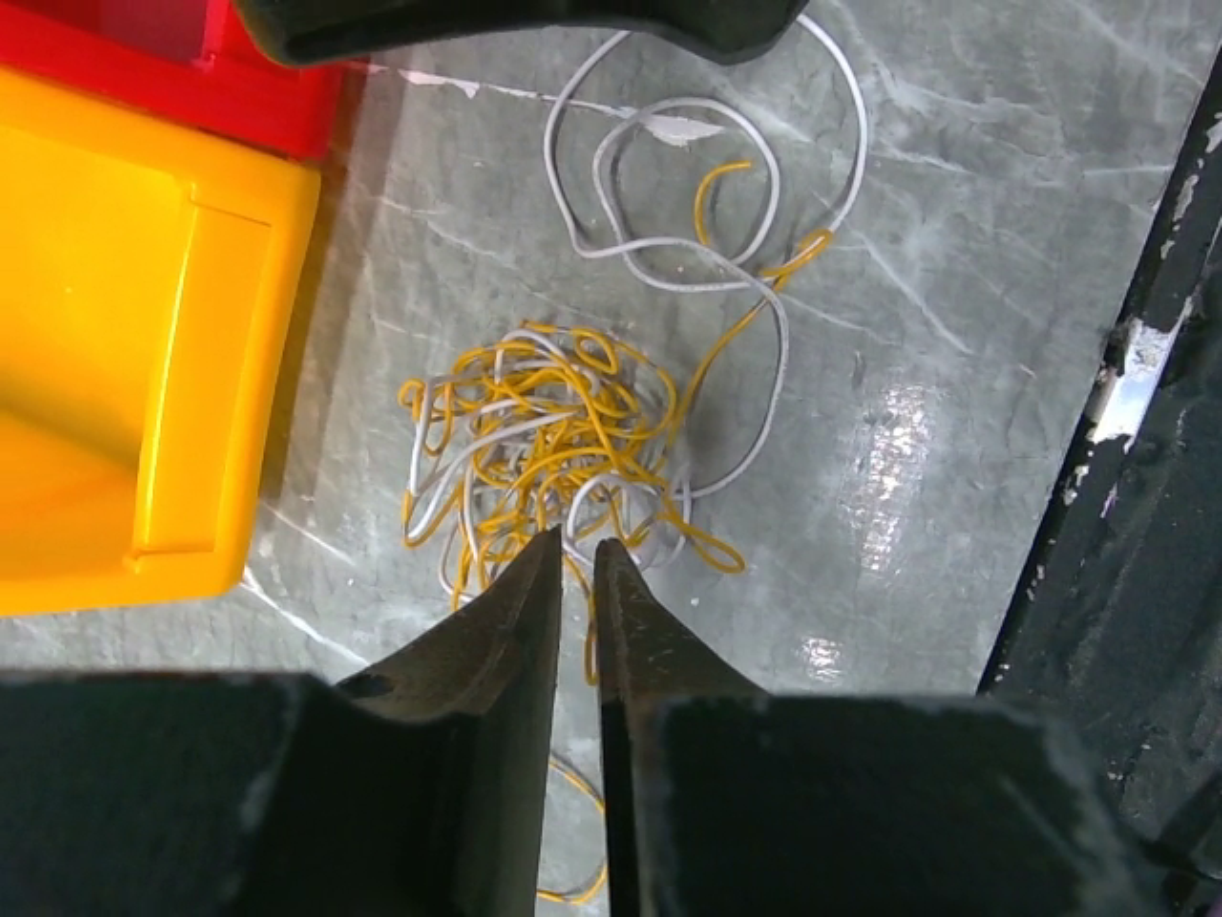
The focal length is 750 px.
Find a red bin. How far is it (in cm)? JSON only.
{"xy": [218, 77], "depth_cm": 16.0}
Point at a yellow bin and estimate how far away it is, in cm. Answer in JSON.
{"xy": [155, 237], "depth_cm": 22.0}
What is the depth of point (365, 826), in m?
0.05
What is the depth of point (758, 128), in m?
0.18
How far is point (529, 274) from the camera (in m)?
0.20
